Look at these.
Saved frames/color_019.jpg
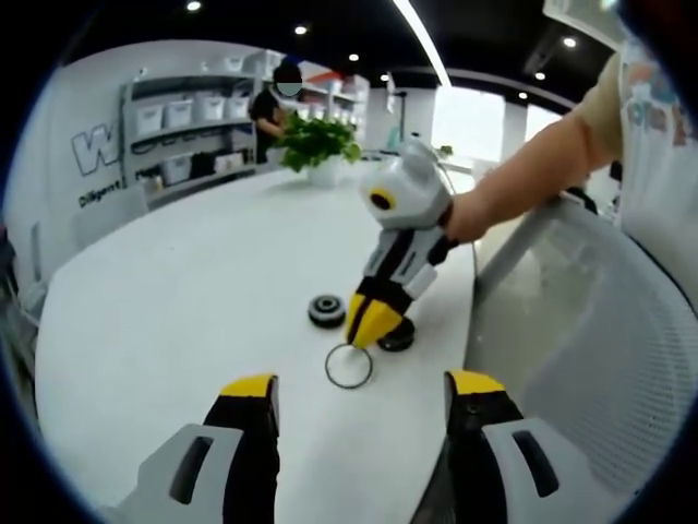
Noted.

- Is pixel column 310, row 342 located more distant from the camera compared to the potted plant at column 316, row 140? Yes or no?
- No.
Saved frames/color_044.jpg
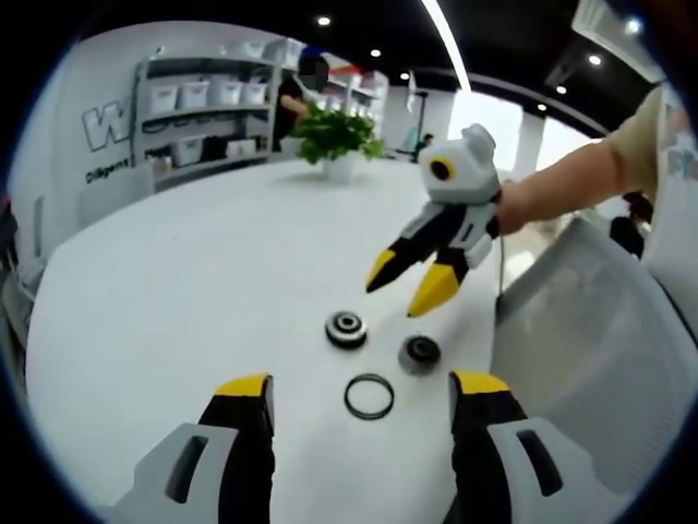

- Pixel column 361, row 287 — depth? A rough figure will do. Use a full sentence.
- Pixel column 361, row 287 has a depth from the camera of 32 cm.
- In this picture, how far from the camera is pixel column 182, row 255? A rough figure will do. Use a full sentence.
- Looking through the camera, pixel column 182, row 255 is about 33 cm away.
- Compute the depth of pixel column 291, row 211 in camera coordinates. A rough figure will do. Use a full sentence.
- The camera sees pixel column 291, row 211 at a depth of 54 cm.
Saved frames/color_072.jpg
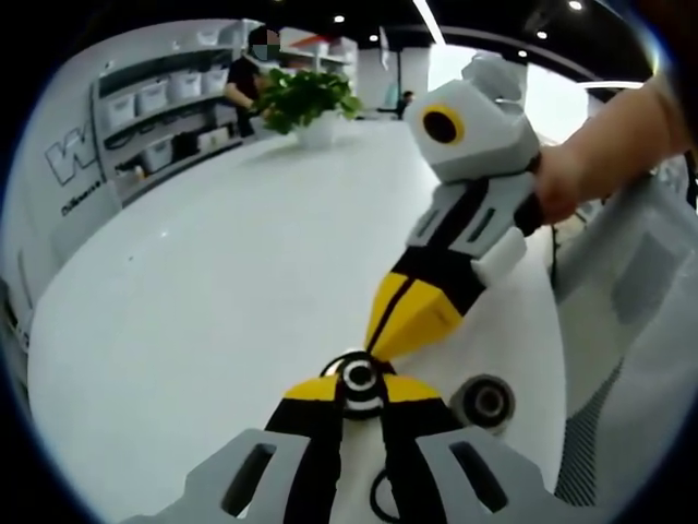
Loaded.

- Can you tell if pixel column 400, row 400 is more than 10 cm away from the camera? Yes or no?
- No.
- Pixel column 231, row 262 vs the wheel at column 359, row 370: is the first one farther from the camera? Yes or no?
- Yes.
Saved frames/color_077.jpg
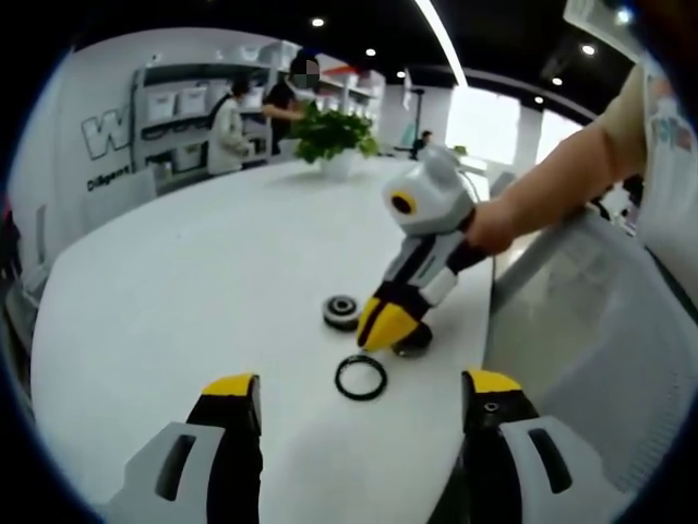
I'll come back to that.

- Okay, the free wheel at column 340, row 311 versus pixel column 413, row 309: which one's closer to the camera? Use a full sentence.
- Comparing the free wheel at column 340, row 311 with pixel column 413, row 309, the nearer to the camera is pixel column 413, row 309.
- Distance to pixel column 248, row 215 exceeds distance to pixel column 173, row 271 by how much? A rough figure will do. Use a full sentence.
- The camera's distance to pixel column 248, row 215 is greater than its distance to pixel column 173, row 271 by 21 cm.
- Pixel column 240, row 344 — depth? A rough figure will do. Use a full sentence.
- From the lens, pixel column 240, row 344 is about 21 cm away.
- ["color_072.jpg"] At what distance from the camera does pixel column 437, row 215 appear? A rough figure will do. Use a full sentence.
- From where the picture was taken, pixel column 437, row 215 is about 15 cm away.
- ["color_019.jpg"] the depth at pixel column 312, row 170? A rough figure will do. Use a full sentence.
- Along the camera's viewing axis, pixel column 312, row 170 is 86 cm out.
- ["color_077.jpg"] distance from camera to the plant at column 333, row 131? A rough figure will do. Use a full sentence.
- The camera's distance to the plant at column 333, row 131 comes out to 73 cm.
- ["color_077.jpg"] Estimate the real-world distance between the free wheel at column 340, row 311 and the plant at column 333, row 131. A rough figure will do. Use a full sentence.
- The real-world distance between the free wheel at column 340, row 311 and the plant at column 333, row 131 is approximately 73 cm.
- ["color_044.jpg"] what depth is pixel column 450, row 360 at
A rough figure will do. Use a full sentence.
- In camera coordinates, pixel column 450, row 360 has a depth of 22 cm.
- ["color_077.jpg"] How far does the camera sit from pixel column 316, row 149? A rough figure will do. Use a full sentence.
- Pixel column 316, row 149 lies at roughly 78 cm from the camera.
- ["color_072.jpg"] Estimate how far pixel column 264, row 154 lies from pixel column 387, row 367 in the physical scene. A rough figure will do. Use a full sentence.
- The distance separating pixel column 387, row 367 and pixel column 264, row 154 is roughly 81 cm.
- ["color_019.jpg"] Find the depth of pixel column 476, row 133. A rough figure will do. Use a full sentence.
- The z-distance from the camera to pixel column 476, row 133 is 378 cm.
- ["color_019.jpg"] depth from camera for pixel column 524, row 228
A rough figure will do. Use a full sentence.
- Looking through the camera, pixel column 524, row 228 is about 28 cm away.
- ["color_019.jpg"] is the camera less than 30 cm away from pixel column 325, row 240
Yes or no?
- No.
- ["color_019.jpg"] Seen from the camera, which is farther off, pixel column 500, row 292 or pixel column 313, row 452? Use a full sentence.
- Depth comparison of pixel column 500, row 292 and pixel column 313, row 452: the farther is pixel column 500, row 292.
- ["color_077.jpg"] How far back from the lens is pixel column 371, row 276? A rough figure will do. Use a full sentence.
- In camera coordinates, pixel column 371, row 276 has a depth of 33 cm.
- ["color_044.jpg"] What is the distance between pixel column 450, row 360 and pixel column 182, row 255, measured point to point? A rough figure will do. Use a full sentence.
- The actual distance between pixel column 450, row 360 and pixel column 182, row 255 is close to 45 cm.
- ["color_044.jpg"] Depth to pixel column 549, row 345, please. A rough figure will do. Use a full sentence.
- The depth at pixel column 549, row 345 is 20 cm.
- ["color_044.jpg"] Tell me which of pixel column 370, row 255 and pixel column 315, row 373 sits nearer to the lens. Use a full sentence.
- Between pixel column 315, row 373 and pixel column 370, row 255, the nearer to the camera turns out to be pixel column 315, row 373.
